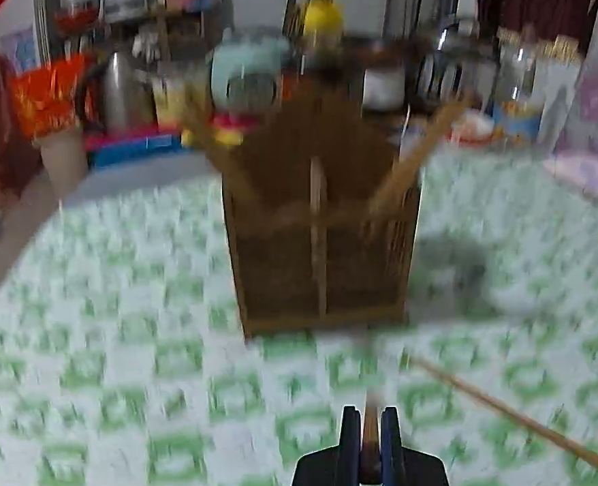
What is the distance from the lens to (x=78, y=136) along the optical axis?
1.808 metres

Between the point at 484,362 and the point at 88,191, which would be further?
the point at 88,191

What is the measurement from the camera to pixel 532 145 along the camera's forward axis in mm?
807

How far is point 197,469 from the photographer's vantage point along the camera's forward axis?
0.245 metres

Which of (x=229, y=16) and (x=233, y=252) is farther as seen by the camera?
(x=229, y=16)

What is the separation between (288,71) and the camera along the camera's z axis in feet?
1.123

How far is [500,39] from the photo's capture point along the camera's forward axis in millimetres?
974

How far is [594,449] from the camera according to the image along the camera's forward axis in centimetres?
22.5

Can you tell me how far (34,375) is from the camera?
1.054 feet

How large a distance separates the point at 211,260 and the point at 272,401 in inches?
8.36

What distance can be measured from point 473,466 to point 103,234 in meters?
0.537

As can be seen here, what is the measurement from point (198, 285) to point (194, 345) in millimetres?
88

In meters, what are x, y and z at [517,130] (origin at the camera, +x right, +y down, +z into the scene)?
(0.451, -0.258, 0.788)

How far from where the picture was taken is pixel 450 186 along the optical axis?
633 mm

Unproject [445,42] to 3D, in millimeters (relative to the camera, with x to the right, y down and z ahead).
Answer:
(346, -529, 943)

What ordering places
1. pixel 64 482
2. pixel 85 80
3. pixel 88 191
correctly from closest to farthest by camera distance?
pixel 64 482 → pixel 88 191 → pixel 85 80

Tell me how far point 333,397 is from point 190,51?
7.182 ft

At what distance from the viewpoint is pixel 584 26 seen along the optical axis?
63.0cm

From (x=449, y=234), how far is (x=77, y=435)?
1.508 feet

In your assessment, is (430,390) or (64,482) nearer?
(64,482)

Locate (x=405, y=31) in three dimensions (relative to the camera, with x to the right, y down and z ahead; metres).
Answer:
(0.542, -1.230, 2.122)

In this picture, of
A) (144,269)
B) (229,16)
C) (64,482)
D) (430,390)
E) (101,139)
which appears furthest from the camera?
(229,16)

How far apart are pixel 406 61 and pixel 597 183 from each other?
0.582 metres
